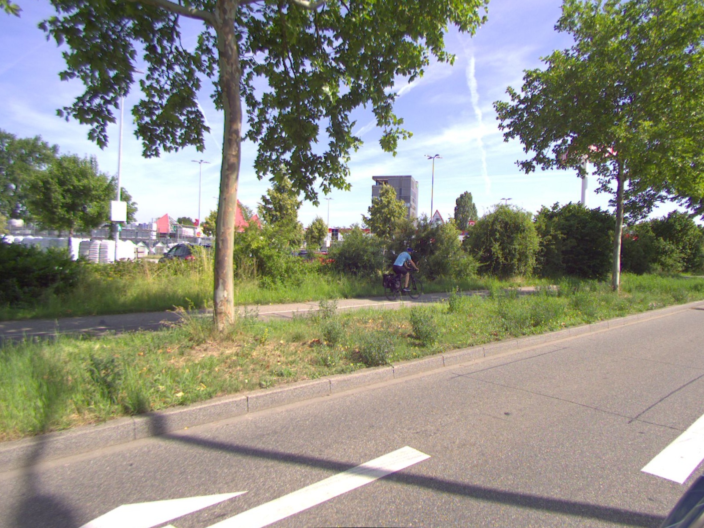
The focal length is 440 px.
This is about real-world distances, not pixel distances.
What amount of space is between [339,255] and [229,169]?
1149cm

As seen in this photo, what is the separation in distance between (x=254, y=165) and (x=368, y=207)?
19485 mm

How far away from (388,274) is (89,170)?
2378cm

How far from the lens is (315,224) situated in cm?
5200

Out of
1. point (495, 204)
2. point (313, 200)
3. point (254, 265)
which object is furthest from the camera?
point (495, 204)

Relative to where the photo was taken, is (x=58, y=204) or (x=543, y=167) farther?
(x=58, y=204)

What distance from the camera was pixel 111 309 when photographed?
10714mm

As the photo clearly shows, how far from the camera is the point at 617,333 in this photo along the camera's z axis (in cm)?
899

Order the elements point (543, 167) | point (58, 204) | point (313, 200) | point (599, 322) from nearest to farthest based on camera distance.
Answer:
point (313, 200), point (599, 322), point (543, 167), point (58, 204)

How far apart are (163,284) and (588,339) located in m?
10.4

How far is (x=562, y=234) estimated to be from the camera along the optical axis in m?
25.7

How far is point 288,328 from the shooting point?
743cm

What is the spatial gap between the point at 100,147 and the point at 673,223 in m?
52.5

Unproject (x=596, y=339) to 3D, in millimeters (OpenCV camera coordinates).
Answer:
(4730, 1392, 8333)

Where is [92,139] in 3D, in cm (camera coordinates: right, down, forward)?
(-440, -203, 752)

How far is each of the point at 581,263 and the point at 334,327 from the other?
85.9 feet

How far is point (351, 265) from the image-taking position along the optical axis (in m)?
17.4

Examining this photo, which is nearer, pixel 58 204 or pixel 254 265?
pixel 254 265

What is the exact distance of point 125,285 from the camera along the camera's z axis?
1197 centimetres

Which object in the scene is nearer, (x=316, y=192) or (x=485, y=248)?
(x=316, y=192)

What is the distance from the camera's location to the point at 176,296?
1204 cm

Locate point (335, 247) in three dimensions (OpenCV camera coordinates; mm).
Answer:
(-635, -649, 17700)

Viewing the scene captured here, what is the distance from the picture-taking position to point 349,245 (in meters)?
17.2
